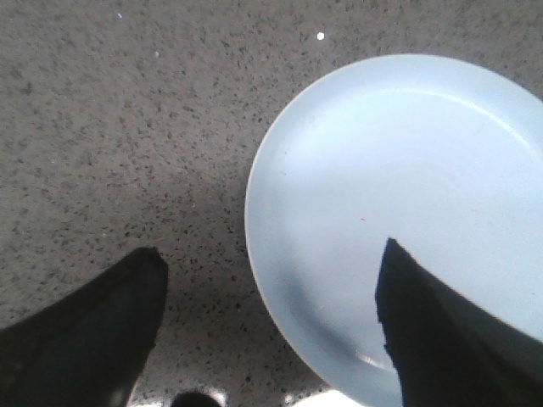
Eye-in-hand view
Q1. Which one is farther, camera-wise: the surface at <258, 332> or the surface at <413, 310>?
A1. the surface at <258, 332>

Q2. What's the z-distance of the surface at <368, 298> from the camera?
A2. around 210 millimeters

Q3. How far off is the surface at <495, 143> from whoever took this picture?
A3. around 238 millimeters

